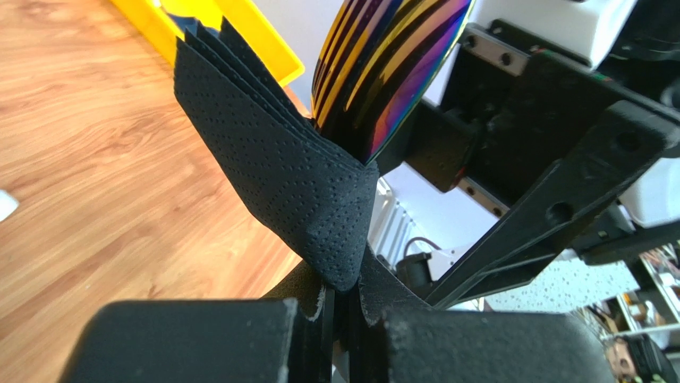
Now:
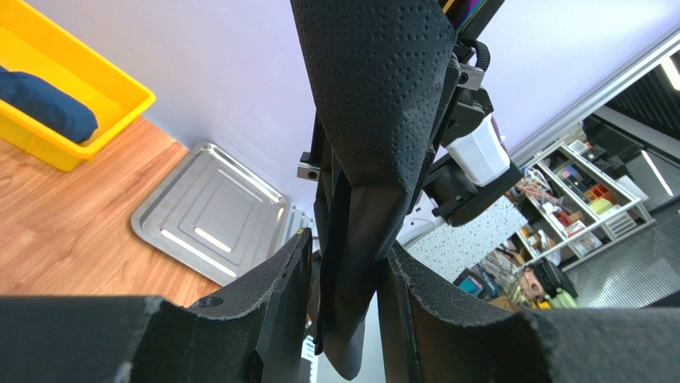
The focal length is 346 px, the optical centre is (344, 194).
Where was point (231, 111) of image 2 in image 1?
hidden
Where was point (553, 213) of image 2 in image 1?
[672, 287]
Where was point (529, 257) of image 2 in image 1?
[625, 328]
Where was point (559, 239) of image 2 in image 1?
[671, 319]
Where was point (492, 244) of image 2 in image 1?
[585, 300]
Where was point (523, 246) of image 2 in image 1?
[621, 313]
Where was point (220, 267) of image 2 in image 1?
hidden
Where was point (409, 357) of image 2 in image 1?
on the gripper
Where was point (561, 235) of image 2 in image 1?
[676, 315]
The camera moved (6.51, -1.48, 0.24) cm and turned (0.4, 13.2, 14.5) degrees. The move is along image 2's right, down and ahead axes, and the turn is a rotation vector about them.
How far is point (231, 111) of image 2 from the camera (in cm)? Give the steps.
In image 1: hidden, so can't triangulate
Depth ≈ 76.7 cm
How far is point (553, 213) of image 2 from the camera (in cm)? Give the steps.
In image 1: (672, 287)
Lens distortion: small
With the camera's turn undone = (672, 287) rotated by (-0.4, -13.2, -14.5) degrees = (557, 212)
Shift in x = 557 - 553 = 4 px, too small to triangulate
Depth ≈ 448.8 cm
